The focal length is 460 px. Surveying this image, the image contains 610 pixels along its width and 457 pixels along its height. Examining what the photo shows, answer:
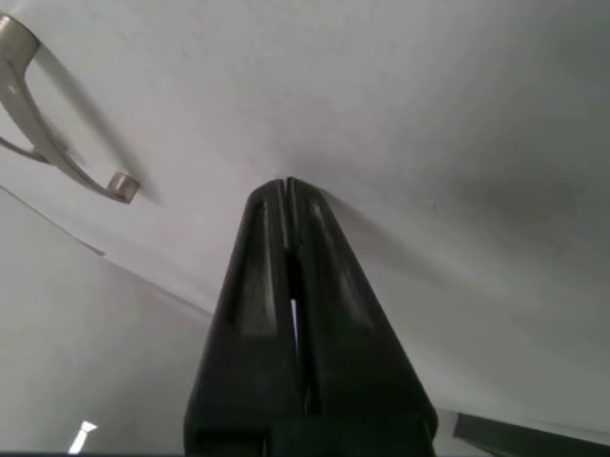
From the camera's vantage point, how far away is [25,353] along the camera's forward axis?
890mm

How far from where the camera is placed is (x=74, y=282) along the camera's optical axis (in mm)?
949

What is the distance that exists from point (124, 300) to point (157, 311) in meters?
0.080

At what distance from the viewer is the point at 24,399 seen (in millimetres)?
862

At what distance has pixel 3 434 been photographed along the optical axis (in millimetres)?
842

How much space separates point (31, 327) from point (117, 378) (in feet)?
0.747

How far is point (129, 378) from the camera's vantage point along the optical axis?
881 millimetres

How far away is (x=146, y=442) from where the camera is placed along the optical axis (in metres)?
0.846

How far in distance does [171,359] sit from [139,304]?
13.2 centimetres

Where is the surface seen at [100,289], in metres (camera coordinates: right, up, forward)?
(-0.446, -0.134, 0.945)

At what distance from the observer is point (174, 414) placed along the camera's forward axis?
86.1 centimetres

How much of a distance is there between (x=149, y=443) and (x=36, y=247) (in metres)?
0.503

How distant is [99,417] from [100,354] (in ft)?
0.393

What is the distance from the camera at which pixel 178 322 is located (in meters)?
0.909

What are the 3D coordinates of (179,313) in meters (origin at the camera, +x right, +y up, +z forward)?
(-0.259, -0.174, 0.913)

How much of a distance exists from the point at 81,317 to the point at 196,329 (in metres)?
0.257

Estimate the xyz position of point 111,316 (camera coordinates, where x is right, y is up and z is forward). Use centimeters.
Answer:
(-40.9, -18.5, 92.0)

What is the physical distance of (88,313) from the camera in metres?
0.925
